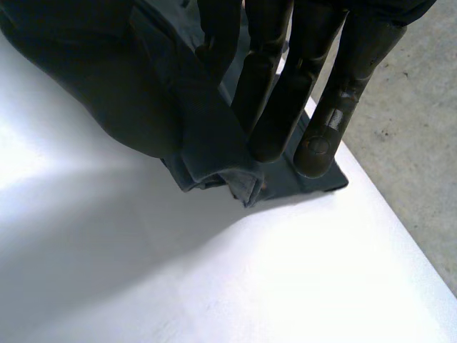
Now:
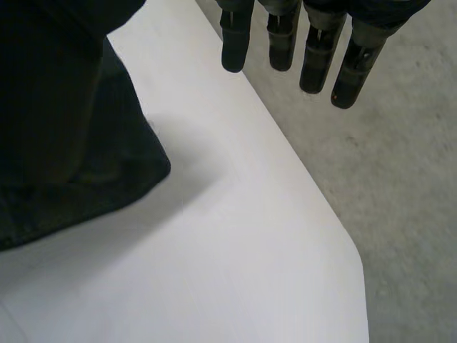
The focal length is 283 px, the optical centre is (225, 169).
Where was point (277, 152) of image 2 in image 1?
[385, 227]
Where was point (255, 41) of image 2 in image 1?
[358, 115]
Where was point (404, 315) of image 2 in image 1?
out of view
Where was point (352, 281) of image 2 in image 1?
out of view
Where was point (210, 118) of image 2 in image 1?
[326, 203]
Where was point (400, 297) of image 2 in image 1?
out of view
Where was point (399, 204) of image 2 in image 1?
out of view
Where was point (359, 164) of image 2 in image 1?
out of view
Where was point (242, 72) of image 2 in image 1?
[343, 142]
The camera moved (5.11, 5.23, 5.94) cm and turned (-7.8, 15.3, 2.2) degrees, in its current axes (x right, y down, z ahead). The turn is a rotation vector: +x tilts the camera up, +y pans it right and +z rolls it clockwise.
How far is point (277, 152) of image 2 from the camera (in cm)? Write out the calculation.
Match in image 1: (385, 227)
Lens distortion: small
Without the rotation = (385, 227) rotated by (7.8, -15.3, -2.2) degrees = (296, 180)
Disparity in y = 180 - 152 = 28 px
Pixels from centre = 180 - 169 = 11 px
Depth = (focal length * move down - pixels from centre * move ahead) / disparity = (283 * 5.23 - 11 * 5.94) / 28 = (1480.09 - 65.34) / 28 = 1414.75 / 28 = 50.5 cm
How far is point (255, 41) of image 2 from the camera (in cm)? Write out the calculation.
Match in image 1: (358, 115)
Lens distortion: small
Without the rotation = (358, 115) rotated by (7.8, -15.3, -2.2) degrees = (274, 76)
Disparity in y = 76 - 41 = 35 px
Pixels from centre = 76 - 169 = -93 px
Depth = (focal length * move down - pixels from centre * move ahead) / disparity = (283 * 5.23 - (-93) * 5.94) / 35 = (1480.09 - (-552.42)) / 35 = 2032.51 / 35 = 58.1 cm
